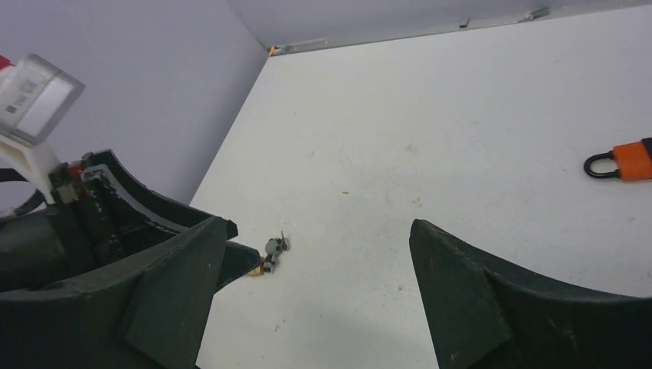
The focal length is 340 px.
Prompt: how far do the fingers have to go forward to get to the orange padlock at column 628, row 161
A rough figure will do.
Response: 17 cm

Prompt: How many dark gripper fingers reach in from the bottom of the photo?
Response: Two gripper fingers.

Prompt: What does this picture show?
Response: It shows a pale, slightly marked work surface seen past dark gripper fingers, with an orange and black item at the right edge and some equipment on the left.

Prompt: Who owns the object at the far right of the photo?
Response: I can't tell who owns it from the photo.

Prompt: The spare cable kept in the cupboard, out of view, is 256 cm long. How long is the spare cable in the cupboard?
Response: 256 cm.

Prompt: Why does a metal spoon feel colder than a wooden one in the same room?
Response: Metal conducts heat away from your hand faster than wood does.

